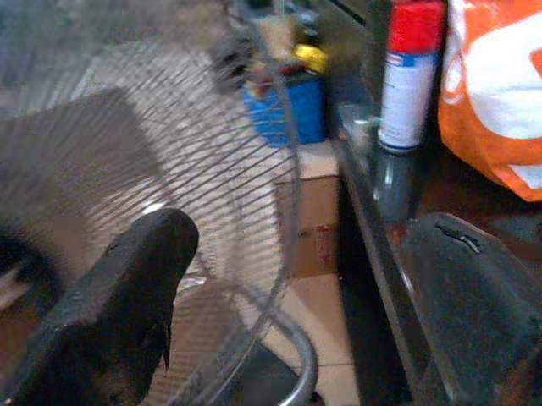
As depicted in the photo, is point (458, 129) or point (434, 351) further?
point (458, 129)

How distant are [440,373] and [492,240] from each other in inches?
1.25

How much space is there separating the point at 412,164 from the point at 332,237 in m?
0.520

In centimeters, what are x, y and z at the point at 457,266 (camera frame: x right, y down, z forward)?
(4.2, 1.4, 7.6)

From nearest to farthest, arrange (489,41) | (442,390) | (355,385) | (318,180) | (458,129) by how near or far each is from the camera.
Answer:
(442,390)
(489,41)
(458,129)
(355,385)
(318,180)

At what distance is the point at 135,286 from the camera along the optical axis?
0.066 metres

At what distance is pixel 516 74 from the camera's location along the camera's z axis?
0.338 m

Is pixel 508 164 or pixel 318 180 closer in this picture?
pixel 508 164

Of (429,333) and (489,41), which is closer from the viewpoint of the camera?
(429,333)

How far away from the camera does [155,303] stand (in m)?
0.073

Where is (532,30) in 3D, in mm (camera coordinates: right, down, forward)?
(245, -167, 316)

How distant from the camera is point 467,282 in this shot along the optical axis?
0.235ft

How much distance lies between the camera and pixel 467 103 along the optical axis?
0.388 metres

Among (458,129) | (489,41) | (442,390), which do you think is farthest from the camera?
(458,129)

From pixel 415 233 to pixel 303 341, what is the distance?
0.406 m

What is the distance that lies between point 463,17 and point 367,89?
0.862 ft

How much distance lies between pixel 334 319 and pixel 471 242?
3.167 feet

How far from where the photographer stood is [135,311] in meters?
0.065

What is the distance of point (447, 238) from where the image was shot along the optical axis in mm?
82

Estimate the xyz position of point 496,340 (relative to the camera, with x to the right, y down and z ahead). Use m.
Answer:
(0.041, 0.025, 0.062)

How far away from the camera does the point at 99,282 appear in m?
0.064

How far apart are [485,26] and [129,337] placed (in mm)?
434

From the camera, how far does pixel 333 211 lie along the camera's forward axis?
3.220ft
